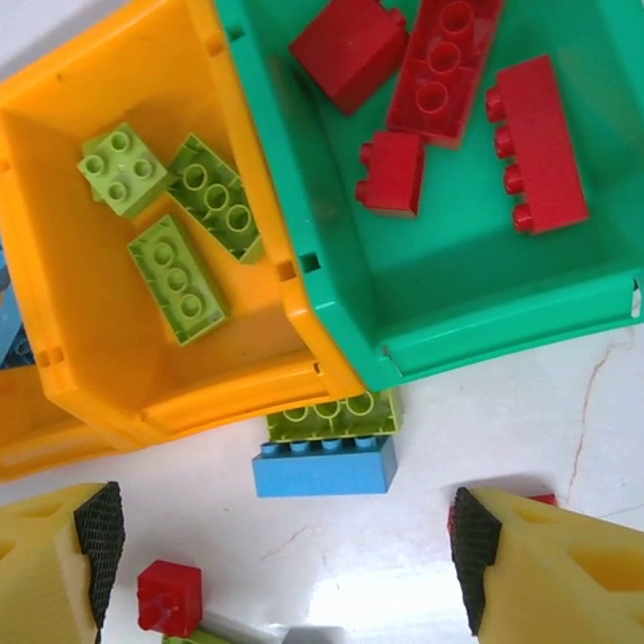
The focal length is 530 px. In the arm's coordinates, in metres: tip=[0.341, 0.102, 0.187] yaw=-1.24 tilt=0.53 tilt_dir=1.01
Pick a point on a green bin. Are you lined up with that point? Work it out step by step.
Green bin: pixel (471, 269)
Going straight down, the gripper lands at: (398, 386)
Error right in the image ≈ 0.027 m
Error up in the image ≈ 0.049 m
Image right, in the arm's axes = (cos(yaw), sin(yaw)) = (cos(-1.24), sin(-1.24)) = (0.325, -0.946)
Image up, in the arm's axes = (-sin(yaw), cos(yaw)) = (0.946, 0.325)
Move = error right * image right + error up * image up = 0.027 * (0.325, -0.946) + 0.049 * (0.946, 0.325) = (0.055, -0.010) m
New position = tip + move = (0.341, 0.102) + (0.055, -0.010) = (0.396, 0.092) m
Length of the move = sqrt(0.055^2 + (-0.010)^2) = 0.056 m
Lined up (within 0.02 m)? 0.056 >= 0.02, so no
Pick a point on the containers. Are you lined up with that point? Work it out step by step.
Containers: pixel (236, 109)
Going straight down, the gripper lands at: (398, 386)
Error right in the image ≈ -0.054 m
Error up in the image ≈ 0.105 m
Image right, in the arm's axes = (cos(yaw), sin(yaw)) = (cos(-1.24), sin(-1.24)) = (0.325, -0.946)
Image up, in the arm's axes = (-sin(yaw), cos(yaw)) = (0.946, 0.325)
Move = error right * image right + error up * image up = -0.054 * (0.325, -0.946) + 0.105 * (0.946, 0.325) = (0.082, 0.085) m
New position = tip + move = (0.341, 0.102) + (0.082, 0.085) = (0.423, 0.187) m
Length of the move = sqrt(0.082^2 + 0.085^2) = 0.118 m
Lined up (within 0.02 m)? 0.118 >= 0.02, so no
